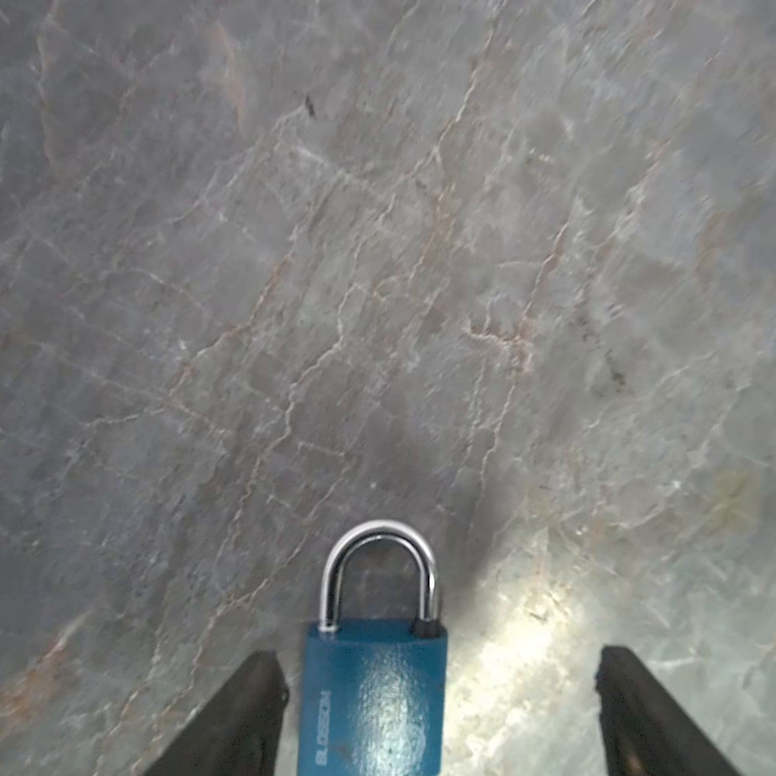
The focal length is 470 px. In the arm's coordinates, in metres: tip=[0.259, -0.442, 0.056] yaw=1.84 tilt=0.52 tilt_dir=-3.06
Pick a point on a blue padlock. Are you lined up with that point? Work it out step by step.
Blue padlock: pixel (375, 665)
Going straight down, the gripper lands at: (415, 624)
Offset right in the image ≈ -0.011 m
Offset up in the image ≈ -0.008 m
Image right, in the arm's axes = (cos(yaw), sin(yaw)) = (cos(1.84), sin(1.84)) = (-0.266, 0.964)
Image up, in the arm's axes = (-sin(yaw), cos(yaw)) = (-0.964, -0.266)
Move = offset right × image right + offset up × image up = -0.011 × (-0.266, 0.964) + (-0.008) × (-0.964, -0.266) = (0.011, -0.008) m
New position = tip + move = (0.259, -0.442) + (0.011, -0.008) = (0.270, -0.450) m
Distance to move = √(0.011² + (-0.008)²) = 0.014 m
Lined up (within 0.02 m)? 0.014 < 0.02, so yes
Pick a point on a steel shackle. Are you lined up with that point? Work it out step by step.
Steel shackle: pixel (375, 531)
Going straight down, the gripper lands at: (415, 624)
Offset right in the image ≈ -0.011 m
Offset up in the image ≈ 0.023 m
Image right, in the arm's axes = (cos(yaw), sin(yaw)) = (cos(1.84), sin(1.84)) = (-0.266, 0.964)
Image up, in the arm's axes = (-sin(yaw), cos(yaw)) = (-0.964, -0.266)
Move = offset right × image right + offset up × image up = -0.011 × (-0.266, 0.964) + 0.023 × (-0.964, -0.266) = (-0.019, -0.017) m
New position = tip + move = (0.259, -0.442) + (-0.019, -0.017) = (0.240, -0.459) m
Distance to move = √((-0.019)² + (-0.017)²) = 0.025 m
Lined up (within 0.02 m)? 0.025 ≥ 0.02, so no
